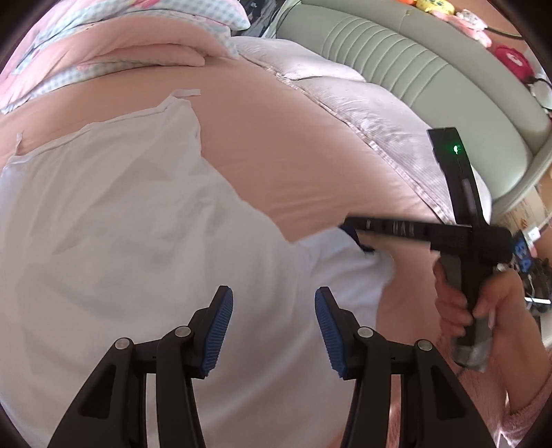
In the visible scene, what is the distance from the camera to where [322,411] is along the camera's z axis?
131 mm

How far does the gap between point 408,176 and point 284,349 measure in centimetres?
40.0

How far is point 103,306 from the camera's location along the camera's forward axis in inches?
4.88

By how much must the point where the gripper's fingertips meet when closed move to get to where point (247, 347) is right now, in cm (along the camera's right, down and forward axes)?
(-1.9, 5.2, 1.7)

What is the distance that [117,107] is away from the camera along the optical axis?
25.5cm

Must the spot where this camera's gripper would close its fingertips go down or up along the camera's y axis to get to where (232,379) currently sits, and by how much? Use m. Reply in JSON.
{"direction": "down", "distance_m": 0.073}

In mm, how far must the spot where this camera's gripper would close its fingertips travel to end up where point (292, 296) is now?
51

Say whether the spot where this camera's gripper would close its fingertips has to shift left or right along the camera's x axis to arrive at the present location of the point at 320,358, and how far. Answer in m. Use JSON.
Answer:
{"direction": "right", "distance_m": 0.041}

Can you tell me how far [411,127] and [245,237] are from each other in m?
0.563

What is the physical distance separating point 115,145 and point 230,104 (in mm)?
216

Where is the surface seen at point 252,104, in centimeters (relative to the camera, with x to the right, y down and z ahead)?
(-4.0, -25.2, 35.4)

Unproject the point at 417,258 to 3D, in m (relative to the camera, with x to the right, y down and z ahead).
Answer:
(0.213, 0.035, 0.261)

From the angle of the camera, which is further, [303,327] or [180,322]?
[303,327]

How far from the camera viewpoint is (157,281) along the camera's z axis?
0.151m

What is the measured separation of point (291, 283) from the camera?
0.181 m

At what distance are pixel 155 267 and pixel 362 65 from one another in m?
0.951

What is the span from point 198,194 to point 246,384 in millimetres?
180

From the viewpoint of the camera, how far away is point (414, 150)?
0.378 m

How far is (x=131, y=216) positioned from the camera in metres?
0.171

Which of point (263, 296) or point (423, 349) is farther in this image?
point (263, 296)

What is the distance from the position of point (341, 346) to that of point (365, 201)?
26.1 centimetres

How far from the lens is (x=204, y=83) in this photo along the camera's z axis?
1.193 ft

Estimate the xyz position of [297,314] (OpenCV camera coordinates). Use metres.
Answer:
(0.021, 0.067, 0.171)

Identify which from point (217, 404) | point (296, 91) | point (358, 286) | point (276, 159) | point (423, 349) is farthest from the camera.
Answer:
point (296, 91)

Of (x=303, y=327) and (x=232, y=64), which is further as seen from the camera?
(x=232, y=64)

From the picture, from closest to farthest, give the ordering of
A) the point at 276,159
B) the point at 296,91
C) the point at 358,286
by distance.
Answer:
the point at 358,286, the point at 276,159, the point at 296,91

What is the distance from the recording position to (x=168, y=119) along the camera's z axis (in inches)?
10.38
